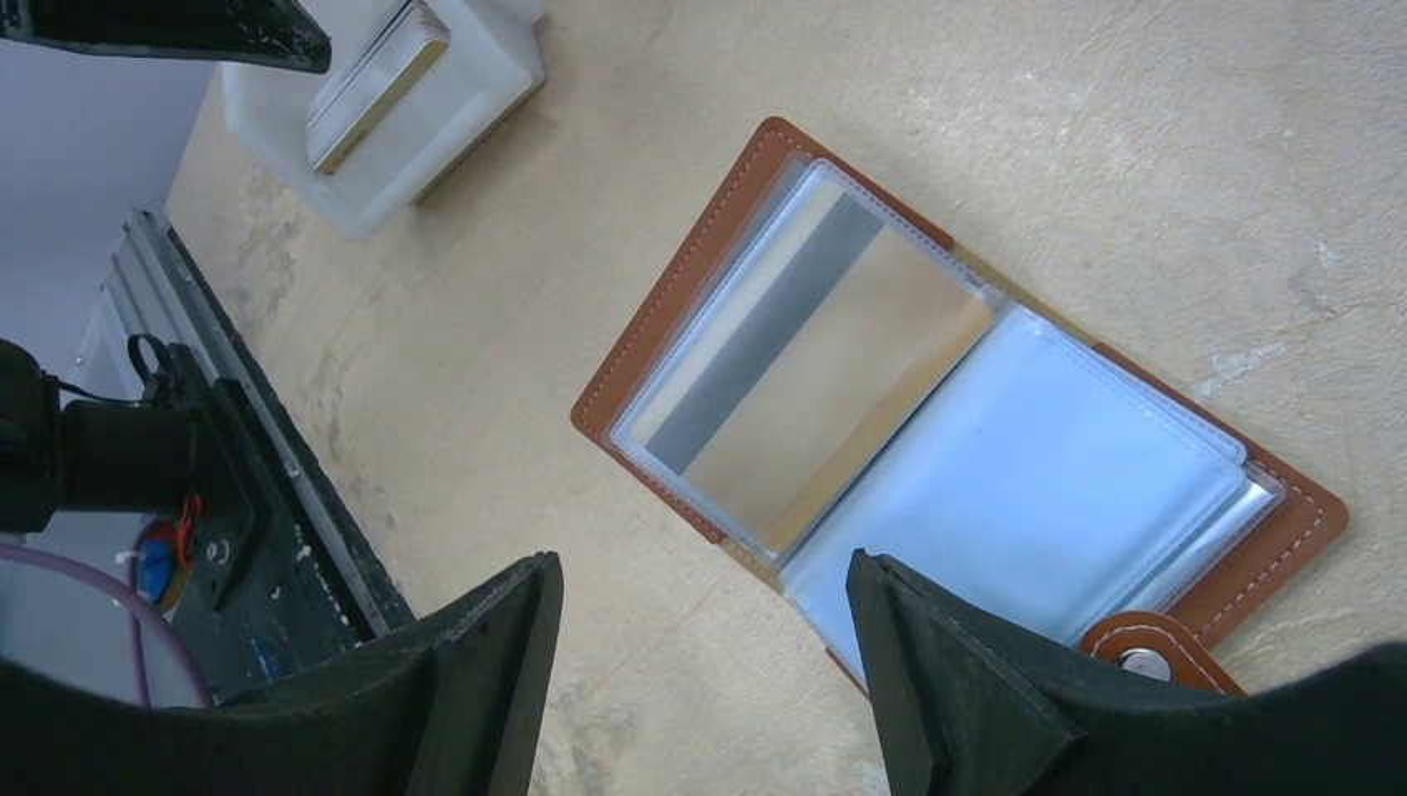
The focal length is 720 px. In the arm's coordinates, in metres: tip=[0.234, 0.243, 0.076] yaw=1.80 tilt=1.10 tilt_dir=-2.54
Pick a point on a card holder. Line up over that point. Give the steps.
Card holder: pixel (1263, 518)
Spot straight below the gripper: (826, 534)
Error right in the image: about 0.094 m
Error up in the image: about 0.003 m
Image right, in the arm's axes = (cos(yaw), sin(yaw)) = (cos(1.80), sin(1.80)) = (-0.227, 0.974)
Image up, in the arm's axes = (-sin(yaw), cos(yaw)) = (-0.974, -0.227)
Move = error right * image right + error up * image up = 0.094 * (-0.227, 0.974) + 0.003 * (-0.974, -0.227) = (-0.024, 0.091) m
Goal = tip + move = (0.234, 0.243) + (-0.024, 0.091) = (0.210, 0.334) m
Length of the move = sqrt((-0.024)^2 + 0.091^2) = 0.094 m
Lined up before moving (within 0.02 m)? 0.094 >= 0.02, so no
